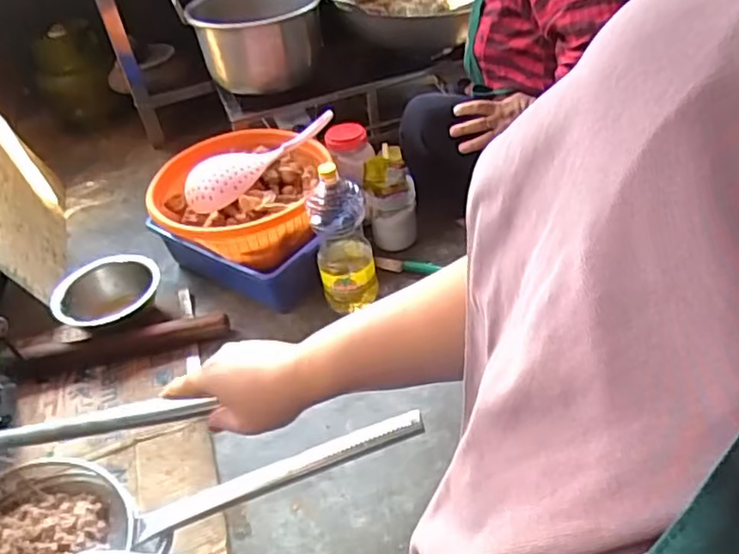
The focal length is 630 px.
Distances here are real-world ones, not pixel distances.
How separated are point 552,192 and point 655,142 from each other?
0.187ft

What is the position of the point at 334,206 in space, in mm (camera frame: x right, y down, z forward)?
(-61, -126, 1127)

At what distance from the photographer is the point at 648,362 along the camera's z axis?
173 millimetres

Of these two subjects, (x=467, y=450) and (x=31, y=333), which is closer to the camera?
(x=467, y=450)

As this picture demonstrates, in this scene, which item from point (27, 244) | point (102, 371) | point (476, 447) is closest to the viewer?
point (476, 447)

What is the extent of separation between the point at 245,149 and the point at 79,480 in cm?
73.5

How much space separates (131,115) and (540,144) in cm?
181.5

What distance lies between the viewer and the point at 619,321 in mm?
181

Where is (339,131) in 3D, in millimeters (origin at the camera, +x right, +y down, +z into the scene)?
(-61, -305, 1318)

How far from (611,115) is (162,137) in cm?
185.1

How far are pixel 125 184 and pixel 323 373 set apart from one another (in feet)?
4.48

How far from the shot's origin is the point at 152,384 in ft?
3.86

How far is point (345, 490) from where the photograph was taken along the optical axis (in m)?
0.97

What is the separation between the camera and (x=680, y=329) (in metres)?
0.17

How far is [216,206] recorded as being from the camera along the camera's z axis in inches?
49.65

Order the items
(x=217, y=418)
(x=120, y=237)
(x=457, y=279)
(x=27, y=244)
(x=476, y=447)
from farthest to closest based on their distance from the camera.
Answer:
(x=120, y=237) → (x=27, y=244) → (x=217, y=418) → (x=457, y=279) → (x=476, y=447)

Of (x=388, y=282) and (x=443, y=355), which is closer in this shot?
(x=443, y=355)

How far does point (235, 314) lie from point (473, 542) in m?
1.09

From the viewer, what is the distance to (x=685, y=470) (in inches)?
6.33

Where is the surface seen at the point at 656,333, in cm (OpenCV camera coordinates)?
(7.9, 1.6, 17.2)

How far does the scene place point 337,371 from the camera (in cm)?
49.1

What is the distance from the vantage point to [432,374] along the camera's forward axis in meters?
0.49

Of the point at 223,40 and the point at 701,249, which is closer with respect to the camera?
the point at 701,249
